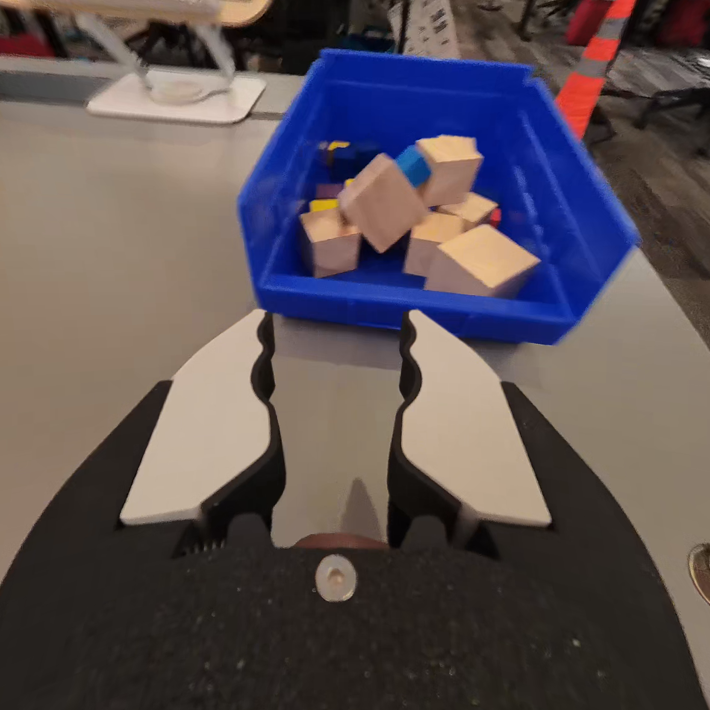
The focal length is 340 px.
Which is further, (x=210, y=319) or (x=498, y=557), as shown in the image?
(x=210, y=319)

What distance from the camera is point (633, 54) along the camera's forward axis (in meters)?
3.022

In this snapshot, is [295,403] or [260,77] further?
[260,77]

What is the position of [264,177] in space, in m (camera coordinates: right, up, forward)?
(-0.057, 0.111, 0.208)

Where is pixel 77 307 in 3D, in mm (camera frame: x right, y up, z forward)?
(-221, 38, 262)

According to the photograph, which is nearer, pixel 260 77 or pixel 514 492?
pixel 514 492

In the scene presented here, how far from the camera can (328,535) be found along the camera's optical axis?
186 mm

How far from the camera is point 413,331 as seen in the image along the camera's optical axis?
113 millimetres

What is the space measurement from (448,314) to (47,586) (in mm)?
209

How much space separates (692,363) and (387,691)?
33.7 cm

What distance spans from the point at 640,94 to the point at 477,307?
3.501m

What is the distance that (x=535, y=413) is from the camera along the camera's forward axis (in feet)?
0.278

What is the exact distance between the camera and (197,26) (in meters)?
0.380

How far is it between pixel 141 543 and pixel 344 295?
0.583 ft

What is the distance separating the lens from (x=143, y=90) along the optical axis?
0.496m

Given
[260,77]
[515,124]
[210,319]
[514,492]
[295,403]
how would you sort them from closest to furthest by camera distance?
[514,492], [295,403], [210,319], [515,124], [260,77]

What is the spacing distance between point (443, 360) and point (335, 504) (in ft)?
0.432

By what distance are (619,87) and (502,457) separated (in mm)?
3706

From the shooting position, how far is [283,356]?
24.9 centimetres

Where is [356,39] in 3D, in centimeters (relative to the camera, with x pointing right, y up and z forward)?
(0.5, 192.6, 201.8)

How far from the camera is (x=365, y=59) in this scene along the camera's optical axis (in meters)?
0.338

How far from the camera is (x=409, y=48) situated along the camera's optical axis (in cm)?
186.6

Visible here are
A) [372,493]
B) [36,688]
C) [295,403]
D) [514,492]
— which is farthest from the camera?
[295,403]
